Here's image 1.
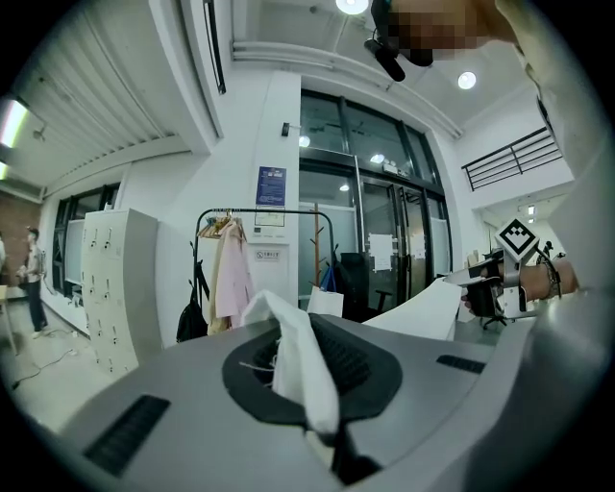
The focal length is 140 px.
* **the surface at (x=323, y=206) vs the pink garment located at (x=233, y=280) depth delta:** 125.2 cm
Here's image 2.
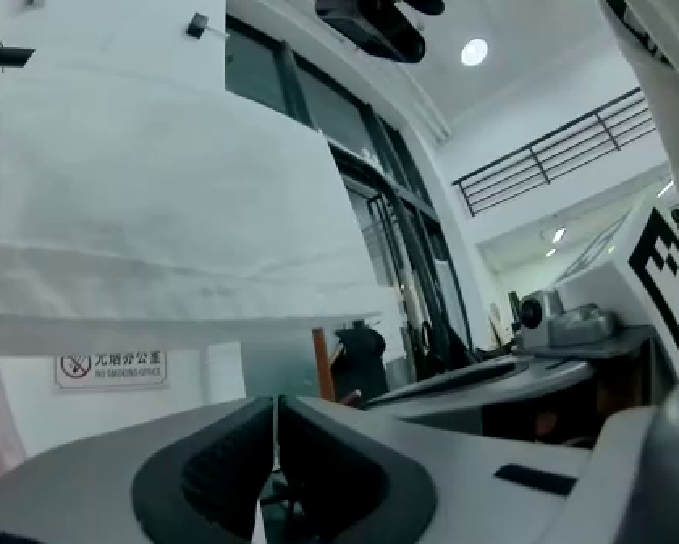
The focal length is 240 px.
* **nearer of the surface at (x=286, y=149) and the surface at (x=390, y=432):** the surface at (x=390, y=432)
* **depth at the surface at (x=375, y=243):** 217.8 cm
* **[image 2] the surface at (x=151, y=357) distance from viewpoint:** 42.1 cm
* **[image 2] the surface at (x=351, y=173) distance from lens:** 216.0 cm
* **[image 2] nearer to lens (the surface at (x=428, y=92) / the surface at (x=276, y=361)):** the surface at (x=276, y=361)
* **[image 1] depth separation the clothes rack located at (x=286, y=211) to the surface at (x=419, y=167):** 149.7 cm
